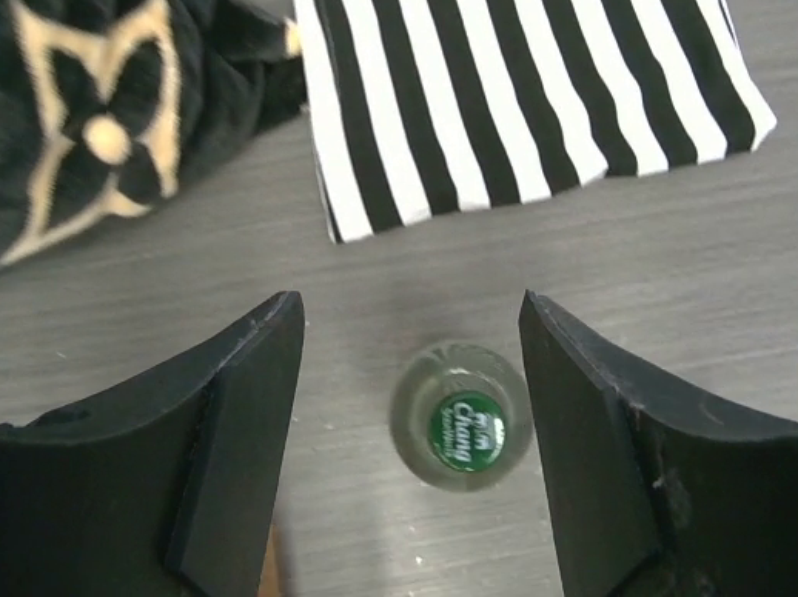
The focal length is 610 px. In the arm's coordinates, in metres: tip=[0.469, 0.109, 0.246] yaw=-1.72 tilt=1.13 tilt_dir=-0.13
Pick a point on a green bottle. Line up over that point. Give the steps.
Green bottle: pixel (459, 419)
Going straight down, the gripper lands at: (421, 345)
Gap right in the picture ≈ 0.014 m
Gap up in the picture ≈ -0.029 m
Picture right, in the arm's axes = (cos(yaw), sin(yaw)) = (cos(-1.72), sin(-1.72)) = (-0.149, -0.989)
Picture up, in the arm's axes = (-sin(yaw), cos(yaw)) = (0.989, -0.149)
Move = gap right × picture right + gap up × picture up = 0.014 × (-0.149, -0.989) + (-0.029) × (0.989, -0.149) = (-0.031, -0.010) m
Goal = tip + move = (0.469, 0.109) + (-0.031, -0.010) = (0.438, 0.099) m
Length of the move = √((-0.031)² + (-0.010)²) = 0.033 m
Lined up already (within 0.02 m)? 0.033 ≥ 0.02, so no
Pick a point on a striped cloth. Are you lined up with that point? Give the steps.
Striped cloth: pixel (535, 54)
Going straight down, the gripper lands at: (421, 345)
Gap right in the picture ≈ 0.073 m
Gap up in the picture ≈ 0.196 m
Picture right, in the arm's axes = (cos(yaw), sin(yaw)) = (cos(-1.72), sin(-1.72)) = (-0.149, -0.989)
Picture up, in the arm's axes = (-sin(yaw), cos(yaw)) = (0.989, -0.149)
Move = gap right × picture right + gap up × picture up = 0.073 × (-0.149, -0.989) + 0.196 × (0.989, -0.149) = (0.183, -0.101) m
Goal = tip + move = (0.469, 0.109) + (0.183, -0.101) = (0.652, 0.008) m
Length of the move = √(0.183² + (-0.101)²) = 0.209 m
Lined up (within 0.02 m)? 0.209 ≥ 0.02, so no
